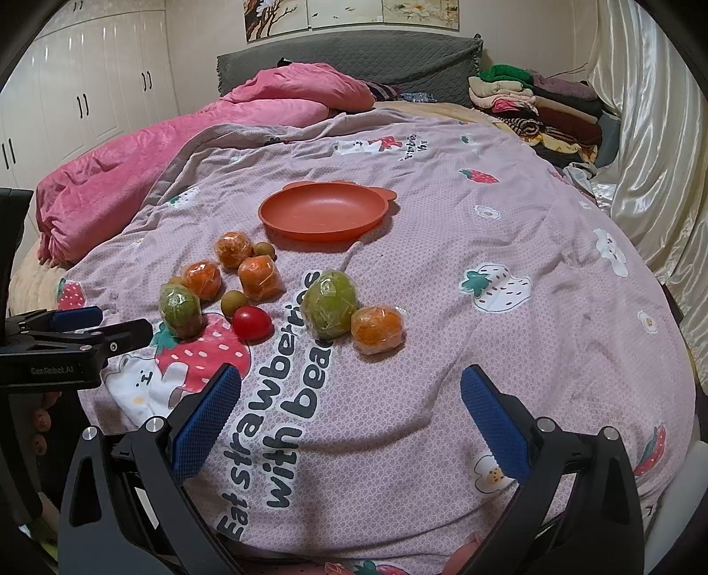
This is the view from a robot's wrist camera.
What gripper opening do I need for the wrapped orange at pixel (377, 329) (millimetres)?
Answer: 37
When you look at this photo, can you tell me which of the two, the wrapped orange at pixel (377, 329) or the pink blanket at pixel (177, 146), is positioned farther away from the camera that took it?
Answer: pink blanket
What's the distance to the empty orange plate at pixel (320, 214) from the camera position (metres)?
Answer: 0.330
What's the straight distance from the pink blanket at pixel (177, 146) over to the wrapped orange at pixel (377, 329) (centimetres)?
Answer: 57.2
